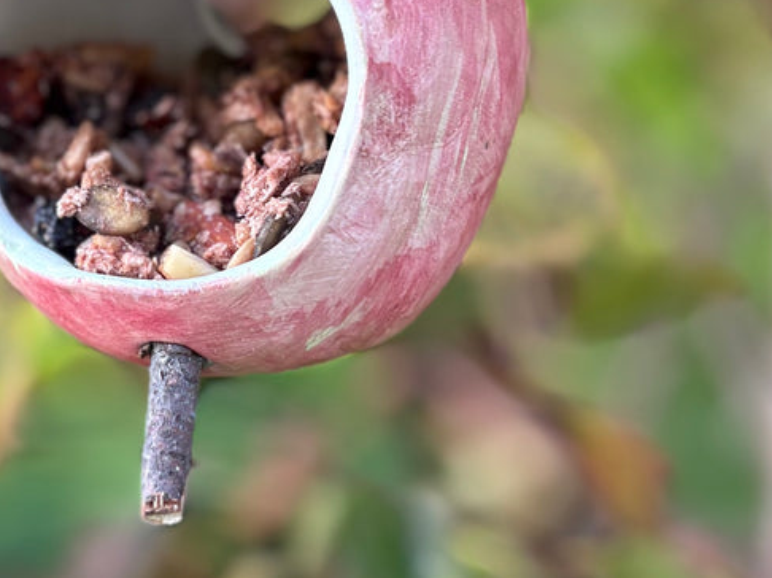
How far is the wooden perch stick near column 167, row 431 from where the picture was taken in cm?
38 cm
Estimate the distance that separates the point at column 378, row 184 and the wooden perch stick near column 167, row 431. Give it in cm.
4 cm
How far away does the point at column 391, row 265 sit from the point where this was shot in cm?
38 cm
